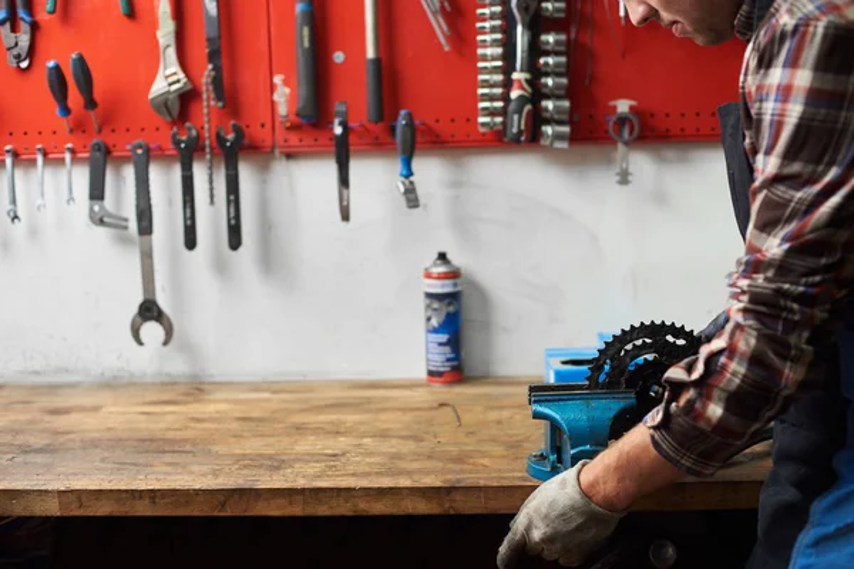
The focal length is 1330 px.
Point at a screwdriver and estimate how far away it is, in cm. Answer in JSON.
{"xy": [84, 86], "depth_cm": 238.0}
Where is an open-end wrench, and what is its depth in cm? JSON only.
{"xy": [145, 249], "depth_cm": 242.5}
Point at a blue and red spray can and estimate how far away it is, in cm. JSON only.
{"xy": [443, 320], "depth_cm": 240.6}
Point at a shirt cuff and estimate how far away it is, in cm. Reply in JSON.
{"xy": [688, 441], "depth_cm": 162.5}
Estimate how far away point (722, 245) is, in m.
2.434
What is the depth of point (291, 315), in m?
2.505
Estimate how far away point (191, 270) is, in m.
2.503
